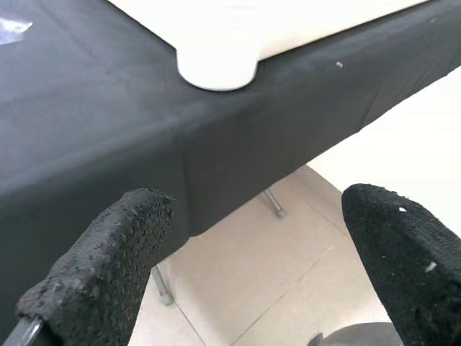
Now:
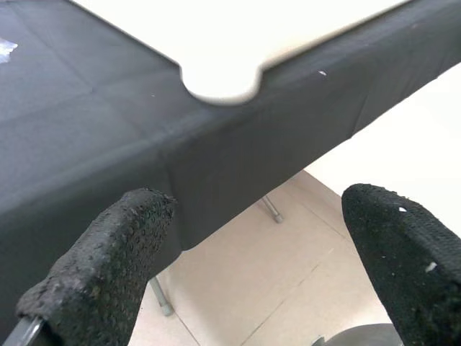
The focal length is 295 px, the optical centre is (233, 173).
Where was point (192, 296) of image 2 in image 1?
[192, 287]
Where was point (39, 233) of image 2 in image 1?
[53, 212]
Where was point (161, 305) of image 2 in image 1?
[162, 294]
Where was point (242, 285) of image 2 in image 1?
[242, 277]
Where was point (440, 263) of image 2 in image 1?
on the gripper
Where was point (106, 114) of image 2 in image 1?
[121, 95]
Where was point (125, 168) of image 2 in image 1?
[141, 150]
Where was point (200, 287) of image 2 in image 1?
[200, 279]
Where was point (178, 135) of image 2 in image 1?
[194, 120]
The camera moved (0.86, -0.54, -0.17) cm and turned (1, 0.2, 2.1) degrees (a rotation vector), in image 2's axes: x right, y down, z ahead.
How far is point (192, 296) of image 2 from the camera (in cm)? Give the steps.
In image 1: (192, 287)
Lens distortion: small
Corrected for the turn = (192, 287) rotated by (-1, -0.2, -2.1) degrees = (195, 294)
Disparity in x = 195 - 192 = 3 px, too small to triangulate
Depth by eye ≈ 83.9 cm
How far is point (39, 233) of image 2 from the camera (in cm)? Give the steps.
In image 1: (53, 212)
Lens distortion: small
Corrected for the turn = (53, 212) rotated by (-1, -0.2, -2.1) degrees = (53, 224)
Disparity in x = 53 - 39 = 14 px
Pixels from centre = 53 - 233 = -180 px
Depth = (focal length · move right - pixels from centre · move ahead) / disparity = (295 · 0.86 - (-180) · (-0.17)) / 14 = (253.7 - 30.6) / 14 = 223.1 / 14 = 15.9 cm
